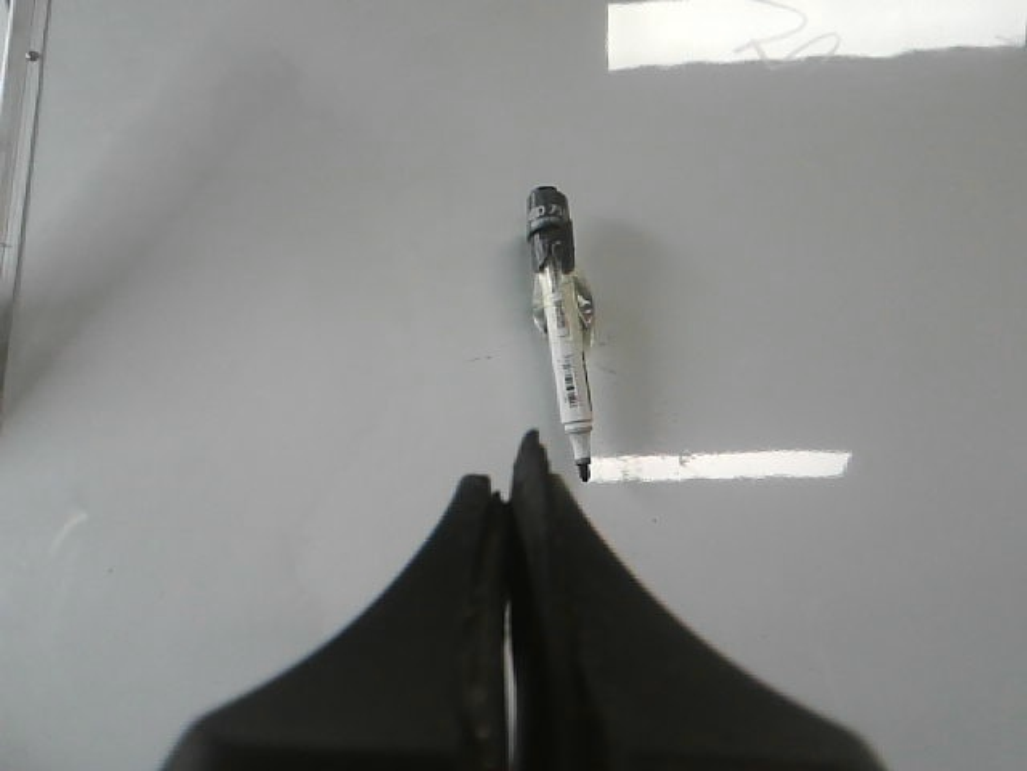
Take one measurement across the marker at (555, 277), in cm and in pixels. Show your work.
Actual span ≈ 10.9 cm
Edge pixels: (533, 191), (592, 420)
Span in the image = √((592 − 533)² + (420 − 191)²) = 236 px
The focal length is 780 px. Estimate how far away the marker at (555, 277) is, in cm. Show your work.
Distance from the camera = focal length × actual span / span in the image = 780 × 10.9 / 236 = 36.0 cm
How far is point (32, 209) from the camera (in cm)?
40.2
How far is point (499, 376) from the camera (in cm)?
37.3
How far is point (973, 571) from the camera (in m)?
0.344
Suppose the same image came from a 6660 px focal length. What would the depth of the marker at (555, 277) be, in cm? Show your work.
Distance from the camera = focal length × actual span / span in the image = 6660 × 10.9 / 236 = 307.6 cm
